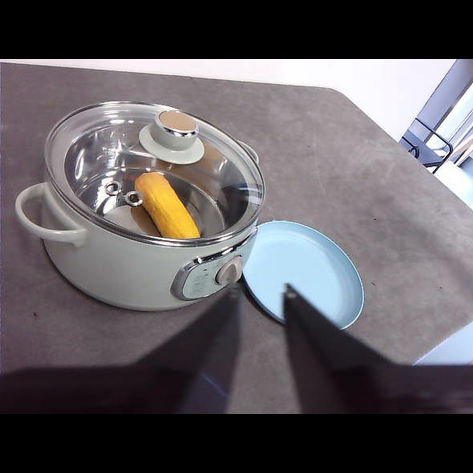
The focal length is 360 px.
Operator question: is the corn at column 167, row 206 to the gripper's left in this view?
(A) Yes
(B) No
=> A
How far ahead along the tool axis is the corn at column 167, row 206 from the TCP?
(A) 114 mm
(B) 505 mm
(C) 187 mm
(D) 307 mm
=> D
